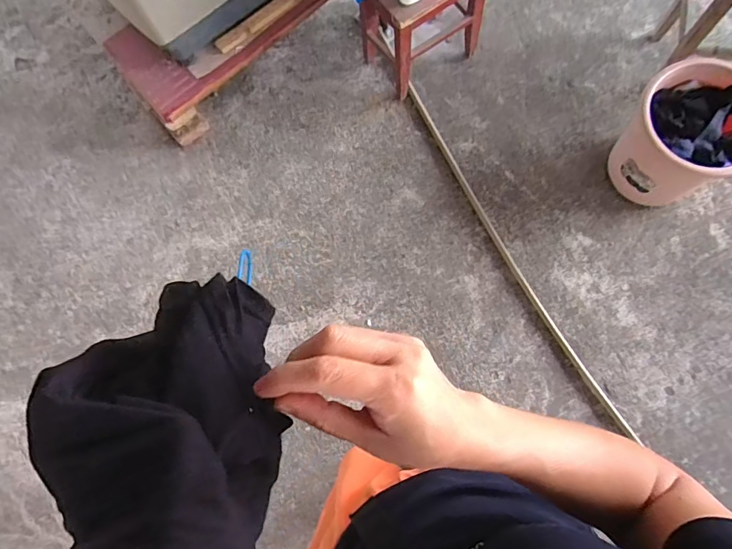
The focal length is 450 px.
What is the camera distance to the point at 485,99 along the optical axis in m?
1.55

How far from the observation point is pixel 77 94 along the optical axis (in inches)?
63.75

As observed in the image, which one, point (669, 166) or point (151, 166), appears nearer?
point (669, 166)

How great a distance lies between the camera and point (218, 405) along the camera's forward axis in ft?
0.73

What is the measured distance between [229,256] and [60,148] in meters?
0.69

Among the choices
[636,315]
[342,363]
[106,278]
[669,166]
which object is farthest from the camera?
[106,278]

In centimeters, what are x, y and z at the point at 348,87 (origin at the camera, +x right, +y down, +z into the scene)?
(-5.6, -62.6, 157.7)

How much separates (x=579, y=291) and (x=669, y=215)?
394mm

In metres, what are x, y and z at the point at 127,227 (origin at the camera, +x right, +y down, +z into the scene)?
(-0.760, -0.145, 1.498)

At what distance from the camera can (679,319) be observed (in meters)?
1.33

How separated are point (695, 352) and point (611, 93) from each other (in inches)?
34.55

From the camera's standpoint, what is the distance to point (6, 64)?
166.4 centimetres

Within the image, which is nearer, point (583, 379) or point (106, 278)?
point (583, 379)

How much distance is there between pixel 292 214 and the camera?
1490 mm

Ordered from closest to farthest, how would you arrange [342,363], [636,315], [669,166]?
[342,363] < [669,166] < [636,315]

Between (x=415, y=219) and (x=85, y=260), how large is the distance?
1058 mm

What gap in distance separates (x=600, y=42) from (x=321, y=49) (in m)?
0.94

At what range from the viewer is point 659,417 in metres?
1.24

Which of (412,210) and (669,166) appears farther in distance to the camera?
(412,210)

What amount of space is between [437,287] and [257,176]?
698 mm

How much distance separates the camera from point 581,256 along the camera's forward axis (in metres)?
1.41

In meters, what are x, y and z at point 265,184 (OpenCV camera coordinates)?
(-0.328, -0.292, 1.534)

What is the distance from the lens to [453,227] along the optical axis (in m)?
1.44
